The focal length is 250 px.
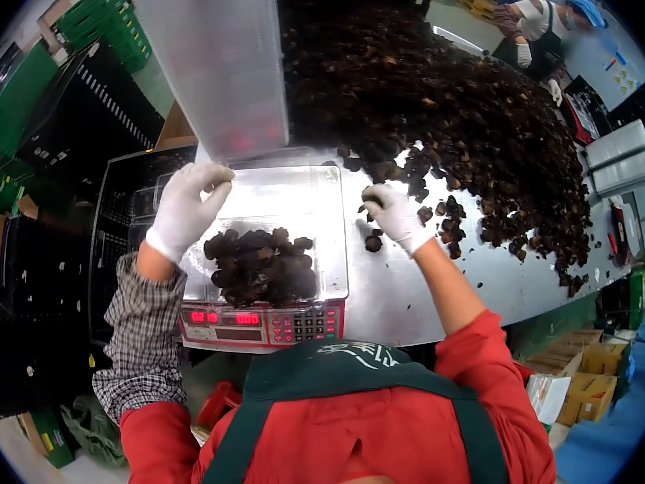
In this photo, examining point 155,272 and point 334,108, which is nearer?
point 155,272

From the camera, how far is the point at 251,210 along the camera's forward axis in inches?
15.14

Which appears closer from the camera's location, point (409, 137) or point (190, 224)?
point (190, 224)

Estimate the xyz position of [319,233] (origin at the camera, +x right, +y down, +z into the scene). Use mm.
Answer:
(-4, -13, 376)

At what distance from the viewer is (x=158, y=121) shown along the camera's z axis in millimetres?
1198

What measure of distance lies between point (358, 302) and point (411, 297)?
114 millimetres

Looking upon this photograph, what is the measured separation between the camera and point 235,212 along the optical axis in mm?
381

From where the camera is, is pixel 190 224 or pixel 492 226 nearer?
pixel 190 224

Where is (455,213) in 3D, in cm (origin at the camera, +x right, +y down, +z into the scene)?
(29.7, -6.3, 49.4)

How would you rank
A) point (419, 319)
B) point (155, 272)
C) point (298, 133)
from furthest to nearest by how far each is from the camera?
point (298, 133), point (419, 319), point (155, 272)

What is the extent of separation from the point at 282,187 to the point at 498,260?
0.533 meters

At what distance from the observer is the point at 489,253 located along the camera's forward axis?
0.503 metres

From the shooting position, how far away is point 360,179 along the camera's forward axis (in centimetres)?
52.4

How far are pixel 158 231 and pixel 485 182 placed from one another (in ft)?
2.190

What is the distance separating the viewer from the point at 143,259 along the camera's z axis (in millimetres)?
212

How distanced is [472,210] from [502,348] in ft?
1.246

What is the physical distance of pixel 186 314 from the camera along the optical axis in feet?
1.239

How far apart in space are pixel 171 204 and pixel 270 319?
0.247 m

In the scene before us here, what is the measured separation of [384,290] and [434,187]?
0.891 feet

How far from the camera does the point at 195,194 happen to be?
0.231m

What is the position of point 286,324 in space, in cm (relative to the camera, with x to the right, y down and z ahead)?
(-5.9, 13.6, 39.0)

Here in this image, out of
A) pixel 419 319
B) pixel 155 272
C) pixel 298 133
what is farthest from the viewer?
pixel 298 133

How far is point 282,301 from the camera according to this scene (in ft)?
1.059
